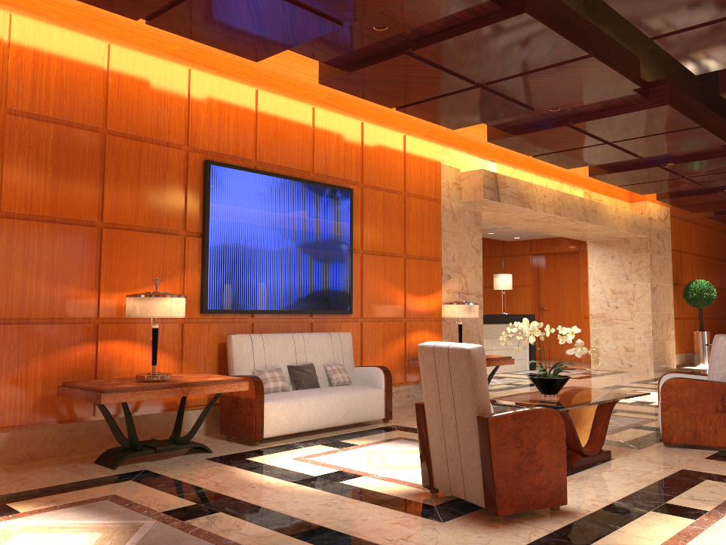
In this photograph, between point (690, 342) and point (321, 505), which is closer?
point (321, 505)

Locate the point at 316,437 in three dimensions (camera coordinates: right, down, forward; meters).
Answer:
(-0.43, 1.52, 6.20)

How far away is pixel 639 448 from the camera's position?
229 inches

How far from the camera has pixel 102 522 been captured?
12.0 feet

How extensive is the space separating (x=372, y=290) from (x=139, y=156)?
10.6 feet

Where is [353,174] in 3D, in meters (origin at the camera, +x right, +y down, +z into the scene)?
(-0.12, -1.15, 7.83)

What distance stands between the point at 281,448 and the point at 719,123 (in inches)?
257

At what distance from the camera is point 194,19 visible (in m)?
4.84

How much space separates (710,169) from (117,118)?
27.4ft

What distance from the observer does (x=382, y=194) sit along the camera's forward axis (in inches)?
323

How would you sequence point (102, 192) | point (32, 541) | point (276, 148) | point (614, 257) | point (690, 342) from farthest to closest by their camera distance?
1. point (690, 342)
2. point (614, 257)
3. point (276, 148)
4. point (102, 192)
5. point (32, 541)

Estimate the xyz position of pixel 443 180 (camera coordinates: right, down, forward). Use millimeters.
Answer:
(1116, -1270, 9229)

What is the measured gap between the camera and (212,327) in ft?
20.8

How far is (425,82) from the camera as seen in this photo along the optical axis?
6.18 meters

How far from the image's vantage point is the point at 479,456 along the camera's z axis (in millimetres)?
3775

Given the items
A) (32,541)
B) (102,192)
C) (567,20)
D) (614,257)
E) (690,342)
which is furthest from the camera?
(690,342)

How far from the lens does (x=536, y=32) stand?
16.7 feet

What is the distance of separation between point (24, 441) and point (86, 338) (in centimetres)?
88

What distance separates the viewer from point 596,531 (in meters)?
3.58

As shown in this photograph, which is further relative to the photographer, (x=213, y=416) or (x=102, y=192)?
(x=213, y=416)

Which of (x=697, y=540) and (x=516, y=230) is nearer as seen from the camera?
(x=697, y=540)

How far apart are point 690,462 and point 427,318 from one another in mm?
4014

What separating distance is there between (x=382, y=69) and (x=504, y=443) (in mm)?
3522
